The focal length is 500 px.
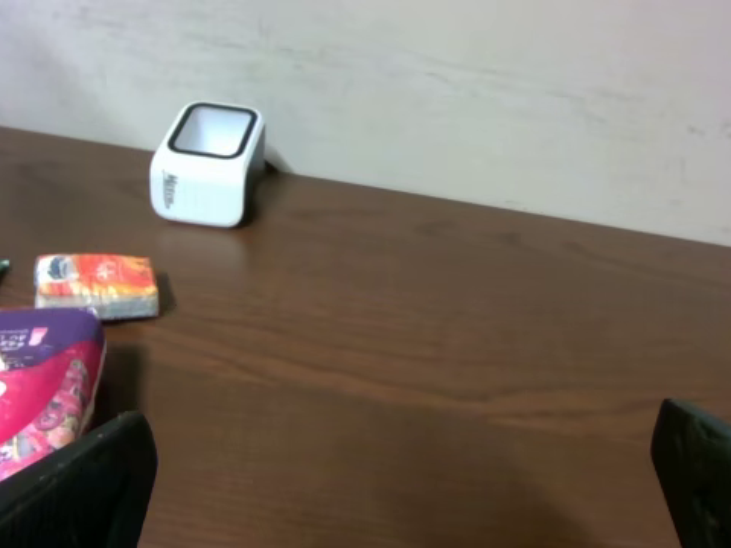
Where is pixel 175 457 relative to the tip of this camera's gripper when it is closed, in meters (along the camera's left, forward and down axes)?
(0.108, 0.179, 0.065)

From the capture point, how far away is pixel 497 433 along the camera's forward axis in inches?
12.11

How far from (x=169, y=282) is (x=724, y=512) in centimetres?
39.6

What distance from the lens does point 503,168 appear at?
22.84 inches

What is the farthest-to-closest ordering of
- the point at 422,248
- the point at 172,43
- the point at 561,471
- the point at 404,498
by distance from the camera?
1. the point at 172,43
2. the point at 422,248
3. the point at 561,471
4. the point at 404,498

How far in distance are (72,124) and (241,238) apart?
325 mm

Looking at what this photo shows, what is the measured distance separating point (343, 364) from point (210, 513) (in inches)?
5.05

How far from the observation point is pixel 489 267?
18.91 inches

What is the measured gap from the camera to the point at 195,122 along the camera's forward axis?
19.85 inches

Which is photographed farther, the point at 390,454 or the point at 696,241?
the point at 696,241

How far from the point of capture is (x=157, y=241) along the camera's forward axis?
1.505 ft

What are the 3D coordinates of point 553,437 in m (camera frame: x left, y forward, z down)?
(-0.120, 0.308, 0.104)

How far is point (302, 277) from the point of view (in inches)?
17.00

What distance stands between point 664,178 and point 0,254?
67.2 cm

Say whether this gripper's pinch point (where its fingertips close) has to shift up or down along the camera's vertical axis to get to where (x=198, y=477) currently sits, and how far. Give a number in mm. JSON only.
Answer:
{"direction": "down", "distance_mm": 73}

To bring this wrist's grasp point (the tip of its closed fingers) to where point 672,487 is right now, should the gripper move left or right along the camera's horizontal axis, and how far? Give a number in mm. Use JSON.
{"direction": "right", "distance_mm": 52}

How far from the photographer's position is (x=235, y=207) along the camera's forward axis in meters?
0.47

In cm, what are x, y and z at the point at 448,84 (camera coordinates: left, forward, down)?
(-9.3, 54.0, -21.0)

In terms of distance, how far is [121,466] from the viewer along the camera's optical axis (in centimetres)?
8.4

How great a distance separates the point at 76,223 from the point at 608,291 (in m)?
0.51

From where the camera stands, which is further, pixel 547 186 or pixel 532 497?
pixel 547 186

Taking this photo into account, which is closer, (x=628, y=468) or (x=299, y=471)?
(x=299, y=471)

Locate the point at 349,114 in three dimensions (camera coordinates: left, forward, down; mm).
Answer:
(18, 574, -185)

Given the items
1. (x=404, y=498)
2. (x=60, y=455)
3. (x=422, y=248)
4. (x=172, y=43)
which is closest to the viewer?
(x=60, y=455)

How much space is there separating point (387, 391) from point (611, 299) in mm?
258

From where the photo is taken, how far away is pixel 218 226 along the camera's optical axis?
0.49 meters

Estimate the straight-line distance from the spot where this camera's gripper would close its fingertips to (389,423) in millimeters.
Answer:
219
